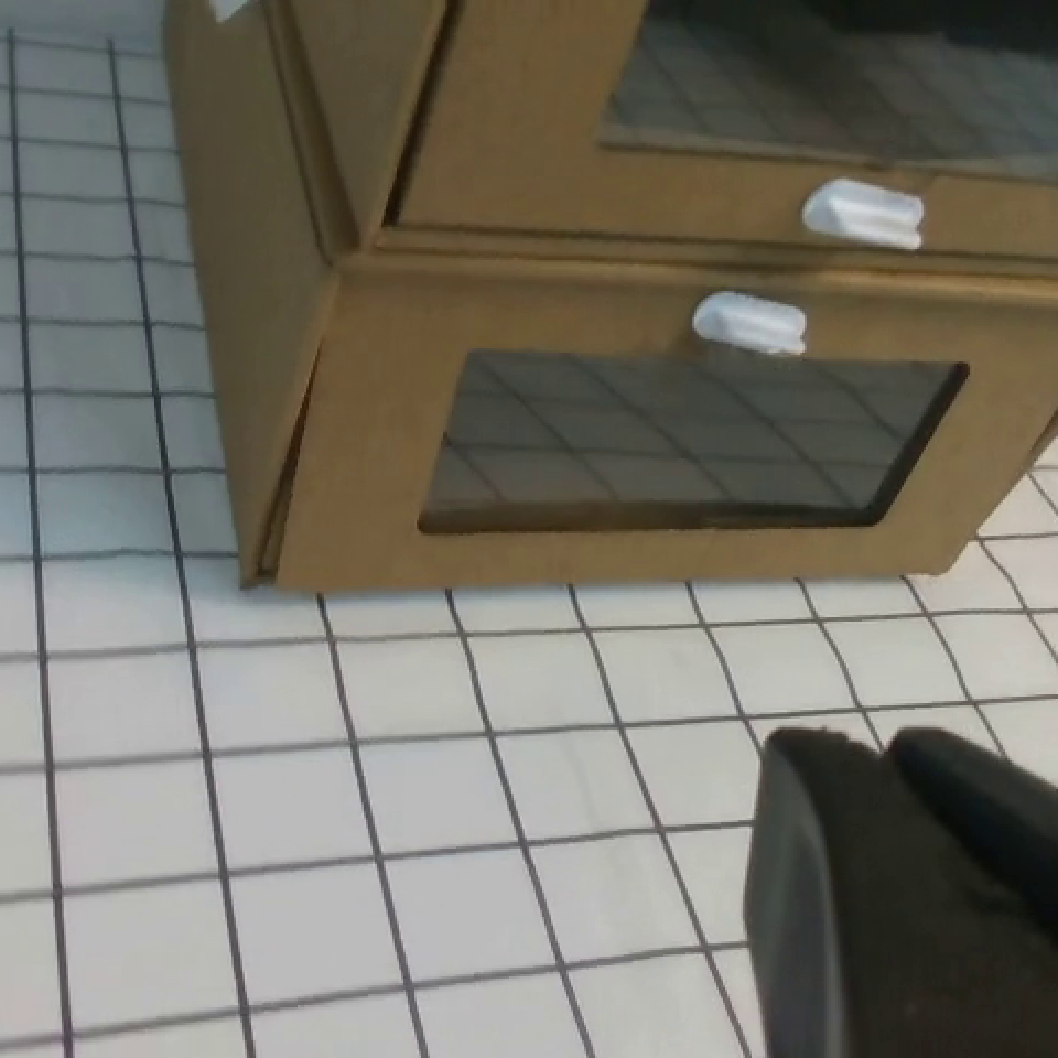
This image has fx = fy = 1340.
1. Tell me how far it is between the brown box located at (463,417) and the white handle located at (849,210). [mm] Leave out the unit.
116
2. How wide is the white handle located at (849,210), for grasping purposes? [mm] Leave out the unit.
14
